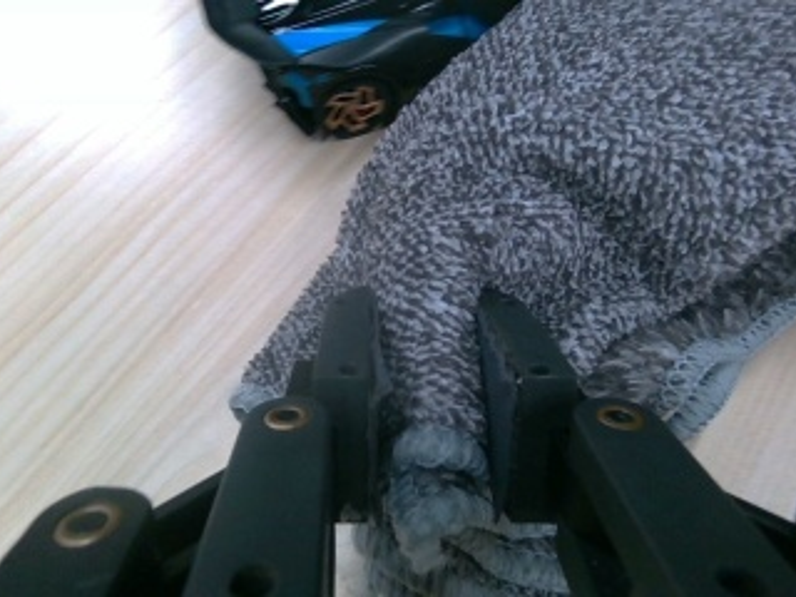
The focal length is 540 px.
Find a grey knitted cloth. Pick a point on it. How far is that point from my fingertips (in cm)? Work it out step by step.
Where the fingertips would meet: pixel (414, 334), depth ≈ 11.4 cm
Grey knitted cloth: pixel (613, 160), depth ≈ 9.6 cm
Ahead = object depth - fingertip depth = 9.6 - 11.4 = -1.8 cm
Right of the fingertips ≈ 3.4 cm
Down from the fingertips ≈ -3.2 cm
Distance = √(ahead² + right² + down²) = √((-1.8)² + 3.4² + (-3.2)²) = 5.0 cm
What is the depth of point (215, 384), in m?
0.136
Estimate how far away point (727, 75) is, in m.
0.087
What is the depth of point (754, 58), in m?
0.087
